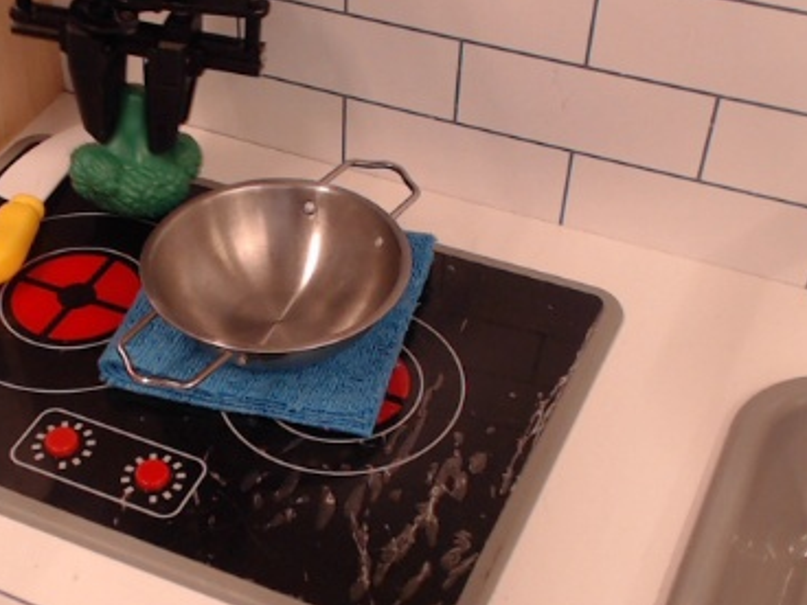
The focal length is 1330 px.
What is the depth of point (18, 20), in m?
0.523
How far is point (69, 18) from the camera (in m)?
0.512
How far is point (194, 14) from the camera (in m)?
0.514
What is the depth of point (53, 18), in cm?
51.9
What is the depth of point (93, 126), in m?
0.541
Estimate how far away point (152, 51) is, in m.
0.513
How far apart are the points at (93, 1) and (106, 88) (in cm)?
3.5
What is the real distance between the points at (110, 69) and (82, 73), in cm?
1.6
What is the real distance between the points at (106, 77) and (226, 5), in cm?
6.2
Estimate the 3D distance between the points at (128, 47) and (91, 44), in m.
0.016
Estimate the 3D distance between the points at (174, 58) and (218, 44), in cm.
1.8
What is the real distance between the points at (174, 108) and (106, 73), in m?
0.031
